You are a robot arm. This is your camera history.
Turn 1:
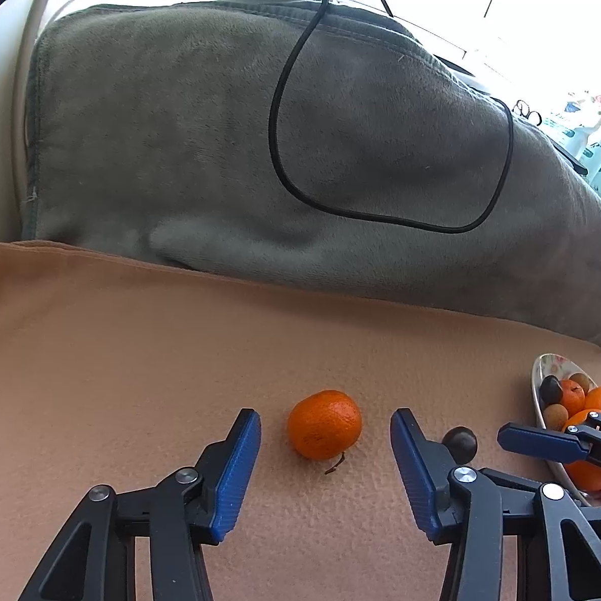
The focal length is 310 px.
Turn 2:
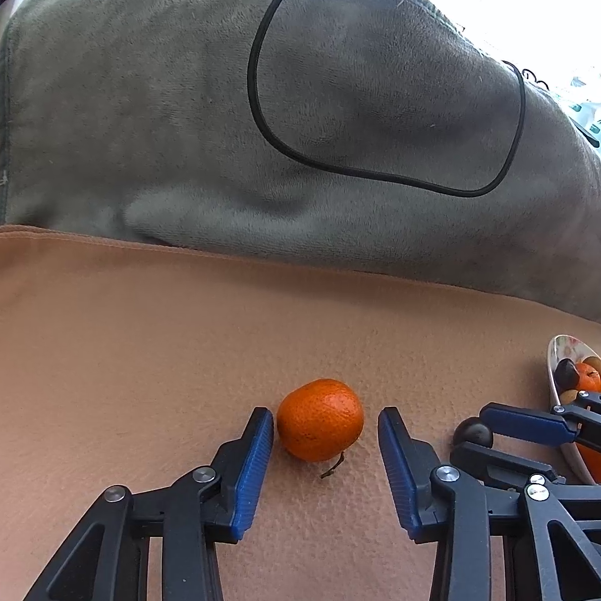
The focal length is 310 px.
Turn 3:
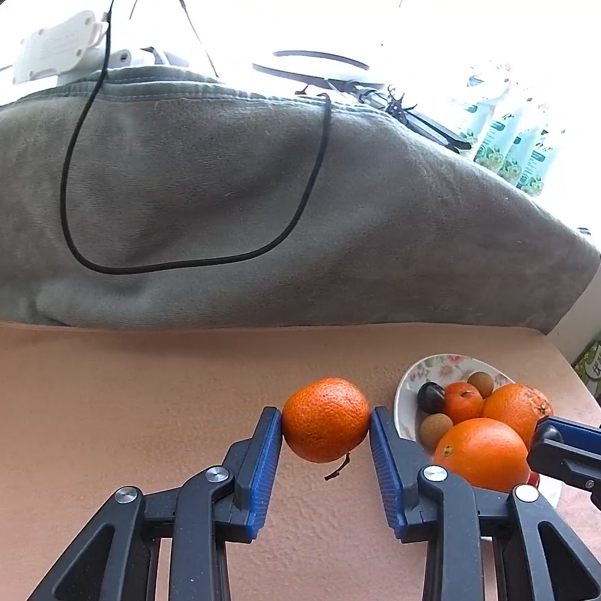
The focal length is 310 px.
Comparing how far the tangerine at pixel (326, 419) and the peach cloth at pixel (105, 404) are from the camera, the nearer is the tangerine.
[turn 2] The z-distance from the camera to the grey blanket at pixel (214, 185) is 6 inches.
